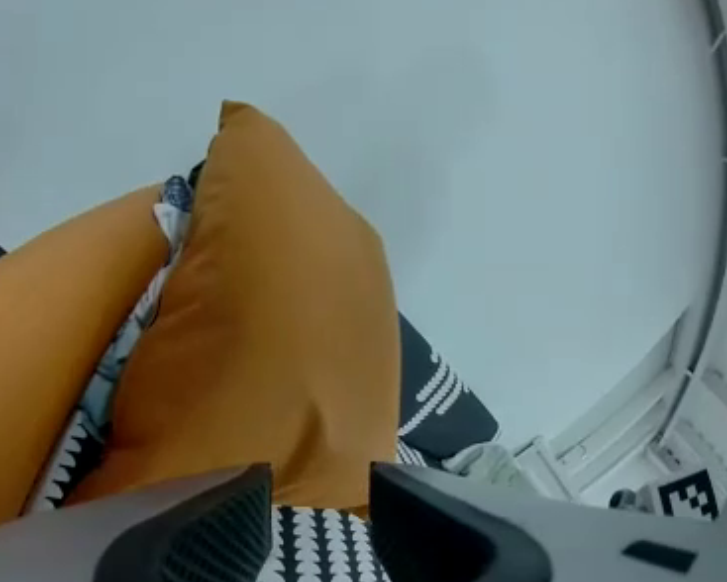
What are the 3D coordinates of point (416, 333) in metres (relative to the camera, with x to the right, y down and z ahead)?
(0.160, 0.125, 0.882)

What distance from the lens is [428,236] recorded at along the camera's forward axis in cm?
78.9

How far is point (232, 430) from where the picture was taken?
0.176 metres

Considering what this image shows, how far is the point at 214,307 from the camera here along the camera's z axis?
0.200 m

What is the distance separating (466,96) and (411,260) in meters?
0.434

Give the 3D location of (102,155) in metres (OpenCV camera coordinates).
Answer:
(-0.535, -0.304, 0.468)

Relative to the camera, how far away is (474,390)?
3.745ft

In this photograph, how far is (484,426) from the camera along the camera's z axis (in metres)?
1.170

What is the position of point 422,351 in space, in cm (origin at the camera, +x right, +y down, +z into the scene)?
(18.2, 18.1, 89.1)

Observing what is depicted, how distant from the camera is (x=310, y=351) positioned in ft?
0.805

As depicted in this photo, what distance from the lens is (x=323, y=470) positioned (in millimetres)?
238

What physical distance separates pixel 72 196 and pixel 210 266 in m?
0.605

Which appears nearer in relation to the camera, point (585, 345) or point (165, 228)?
point (165, 228)

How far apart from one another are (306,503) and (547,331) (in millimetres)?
1208

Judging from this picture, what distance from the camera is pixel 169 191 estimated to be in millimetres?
358

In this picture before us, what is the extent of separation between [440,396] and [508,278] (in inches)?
17.53

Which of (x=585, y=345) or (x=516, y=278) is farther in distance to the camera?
(x=585, y=345)

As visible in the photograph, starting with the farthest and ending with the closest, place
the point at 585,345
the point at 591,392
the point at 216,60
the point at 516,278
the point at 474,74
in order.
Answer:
the point at 591,392
the point at 585,345
the point at 516,278
the point at 474,74
the point at 216,60

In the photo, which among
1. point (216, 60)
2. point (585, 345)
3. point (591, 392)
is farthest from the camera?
point (591, 392)

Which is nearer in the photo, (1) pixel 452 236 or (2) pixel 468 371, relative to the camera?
(1) pixel 452 236

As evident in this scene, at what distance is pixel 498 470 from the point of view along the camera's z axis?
1.069m

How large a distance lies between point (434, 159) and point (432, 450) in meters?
0.978

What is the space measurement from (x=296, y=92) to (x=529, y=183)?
2.211ft
